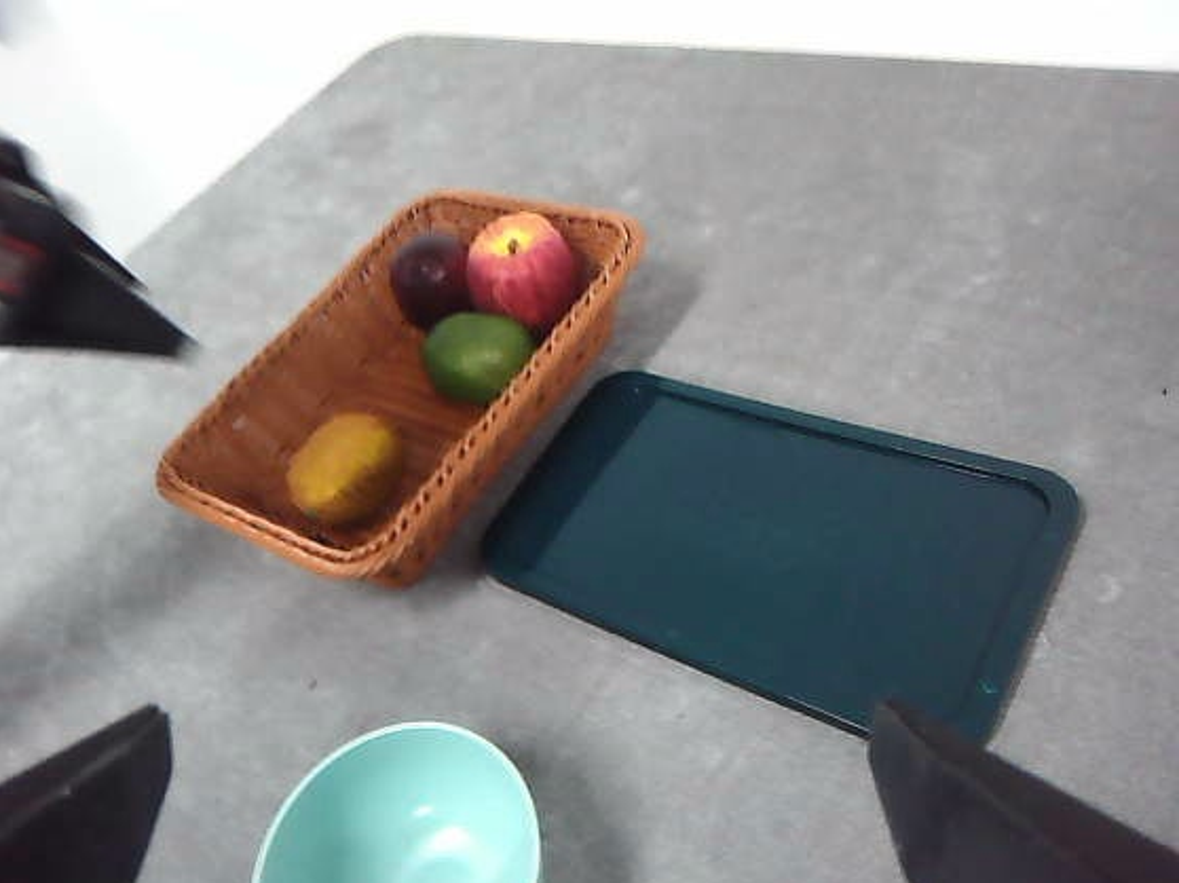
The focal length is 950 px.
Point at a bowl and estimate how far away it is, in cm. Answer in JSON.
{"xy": [396, 867], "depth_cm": 42.6}
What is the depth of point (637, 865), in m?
0.406
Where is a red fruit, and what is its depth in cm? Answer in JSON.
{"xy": [522, 265], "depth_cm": 56.5}
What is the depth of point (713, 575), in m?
0.479
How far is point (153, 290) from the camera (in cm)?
81.6
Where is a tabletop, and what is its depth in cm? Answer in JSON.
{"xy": [844, 191], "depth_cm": 64.2}
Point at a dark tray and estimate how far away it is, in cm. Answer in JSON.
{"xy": [791, 537], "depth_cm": 48.0}
